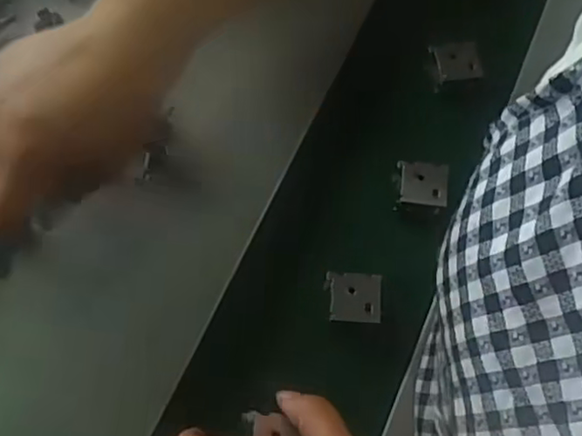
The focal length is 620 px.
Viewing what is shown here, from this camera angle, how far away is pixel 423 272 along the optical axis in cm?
46.2

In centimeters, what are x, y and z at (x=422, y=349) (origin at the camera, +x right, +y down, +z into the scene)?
(7.7, 7.7, 36.9)

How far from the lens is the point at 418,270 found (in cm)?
46.3

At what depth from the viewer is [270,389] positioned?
0.452m

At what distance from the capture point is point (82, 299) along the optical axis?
0.377m

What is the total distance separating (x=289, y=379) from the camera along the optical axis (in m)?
0.452

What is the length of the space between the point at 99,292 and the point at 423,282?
0.229 metres

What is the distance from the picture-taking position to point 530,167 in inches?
9.11

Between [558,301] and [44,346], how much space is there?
284 millimetres

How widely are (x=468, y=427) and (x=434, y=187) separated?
0.174 meters

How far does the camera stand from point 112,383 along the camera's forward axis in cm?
36.9

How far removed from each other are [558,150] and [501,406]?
98mm

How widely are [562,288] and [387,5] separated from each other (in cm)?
27.2

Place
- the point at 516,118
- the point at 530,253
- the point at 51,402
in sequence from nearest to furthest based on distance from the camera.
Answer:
the point at 530,253, the point at 516,118, the point at 51,402

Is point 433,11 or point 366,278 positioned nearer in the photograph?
point 366,278

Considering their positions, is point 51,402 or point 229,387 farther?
point 229,387

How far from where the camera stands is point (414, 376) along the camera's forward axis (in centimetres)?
36.7

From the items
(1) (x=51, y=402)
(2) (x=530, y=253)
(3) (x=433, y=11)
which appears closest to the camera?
(2) (x=530, y=253)

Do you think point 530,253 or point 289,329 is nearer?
point 530,253

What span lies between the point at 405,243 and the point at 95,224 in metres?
0.223

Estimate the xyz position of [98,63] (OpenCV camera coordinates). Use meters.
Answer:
(-0.084, -0.068, 0.272)

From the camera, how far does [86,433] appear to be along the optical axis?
1.164 feet

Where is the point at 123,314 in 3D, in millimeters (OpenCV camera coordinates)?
(-103, 59, 381)
